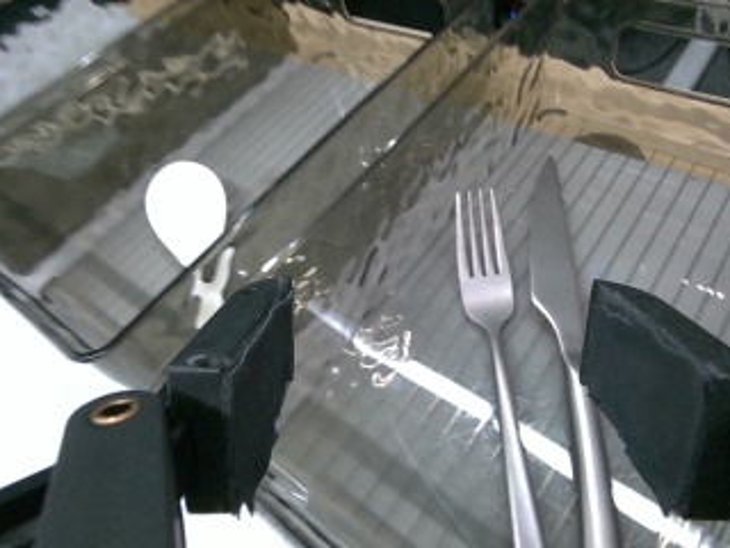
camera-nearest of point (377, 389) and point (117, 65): point (377, 389)
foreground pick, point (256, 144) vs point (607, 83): point (607, 83)
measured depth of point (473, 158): 10.1 inches
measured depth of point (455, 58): 9.1 inches
